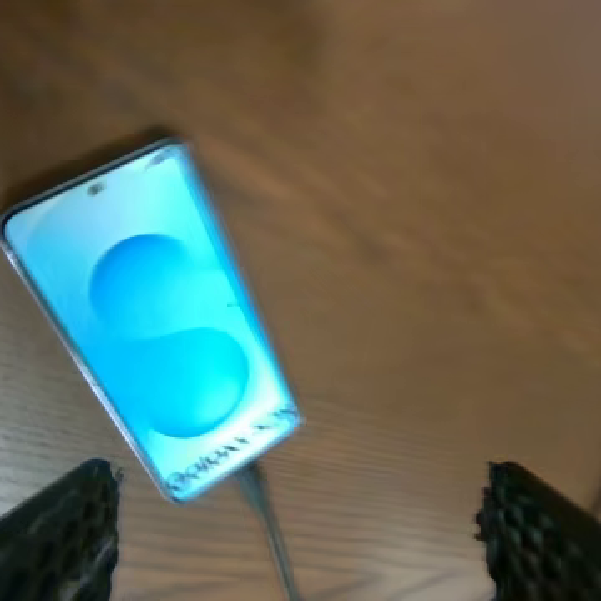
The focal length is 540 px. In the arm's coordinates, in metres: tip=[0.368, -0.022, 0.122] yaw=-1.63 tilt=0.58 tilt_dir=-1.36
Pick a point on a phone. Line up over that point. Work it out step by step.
Phone: pixel (117, 249)
Going straight down, the gripper lands at: (106, 298)
Error right in the picture ≈ 0.006 m
Error up in the picture ≈ 0.018 m
Picture right, in the arm's axes = (cos(yaw), sin(yaw)) = (cos(-1.63), sin(-1.63)) = (-0.059, -0.998)
Picture up, in the arm's axes = (-sin(yaw), cos(yaw)) = (0.998, -0.059)
Move = error right * picture right + error up * picture up = 0.006 * (-0.059, -0.998) + 0.018 * (0.998, -0.059) = (0.018, -0.007) m
Target = tip + move = (0.368, -0.022) + (0.018, -0.007) = (0.386, -0.029) m
Distance to move = sqrt(0.018^2 + (-0.007)^2) = 0.019 m
Lined up already (within 0.02 m)? 0.019 < 0.02, so yes
